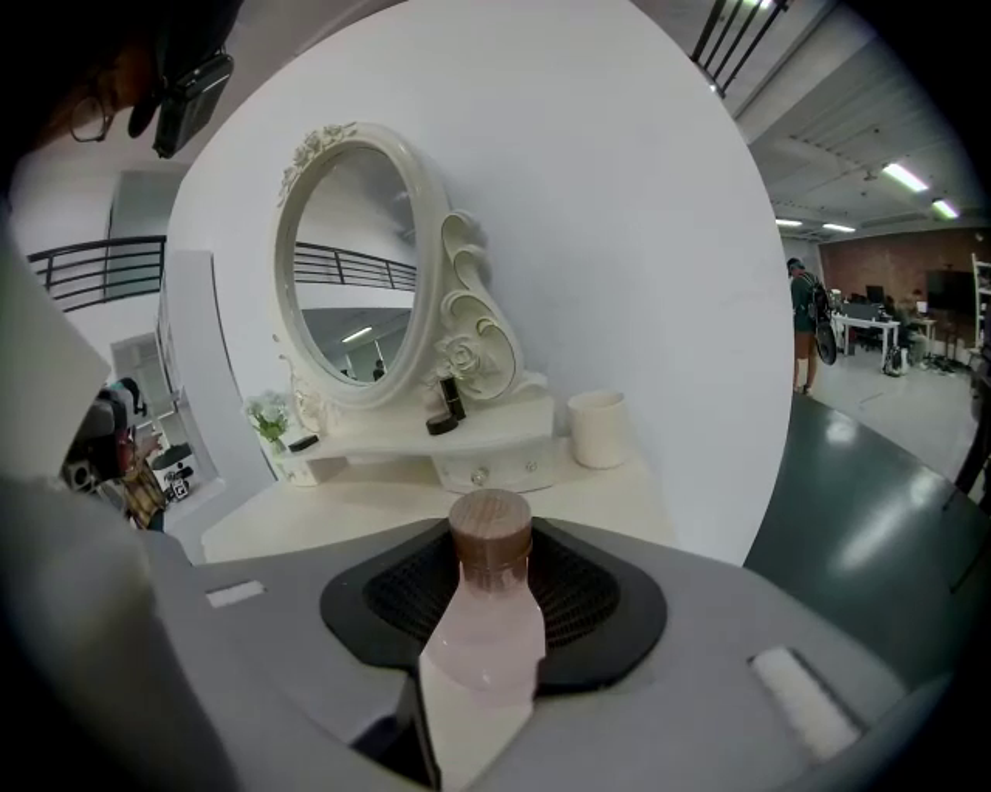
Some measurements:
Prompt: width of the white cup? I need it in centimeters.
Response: 8.0 cm

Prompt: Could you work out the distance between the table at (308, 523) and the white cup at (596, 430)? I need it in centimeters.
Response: 52.1 cm

